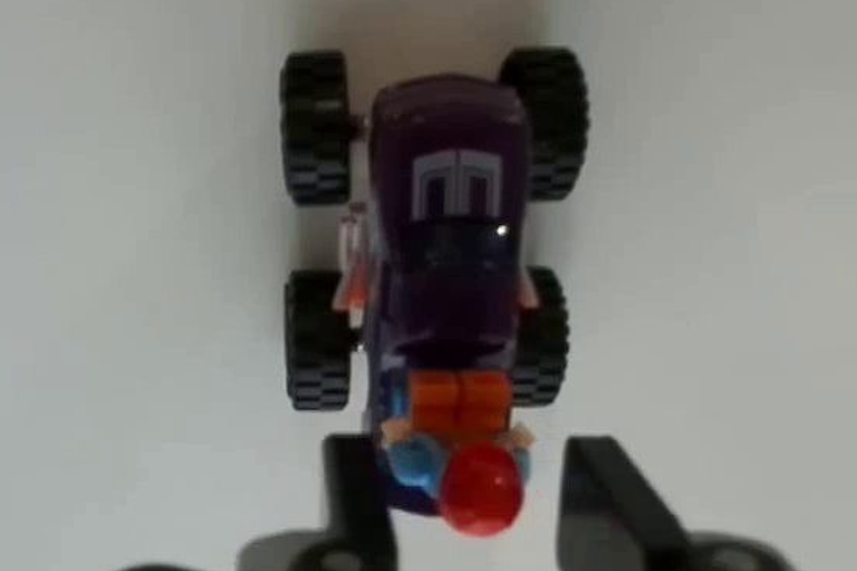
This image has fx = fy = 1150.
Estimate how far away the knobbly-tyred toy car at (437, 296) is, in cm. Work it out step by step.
Actual size ≈ 7.2 cm
Edges: (434, 75), (440, 515)
Size in the image = √((440 - 434)² + (515 - 75)²) = 440 px
Distance = focal length × actual size / size in the image = 1150 × 7.2 / 440 = 18.8 cm
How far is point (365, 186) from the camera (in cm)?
21.0
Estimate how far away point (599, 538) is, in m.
0.153
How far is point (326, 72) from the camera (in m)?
0.205
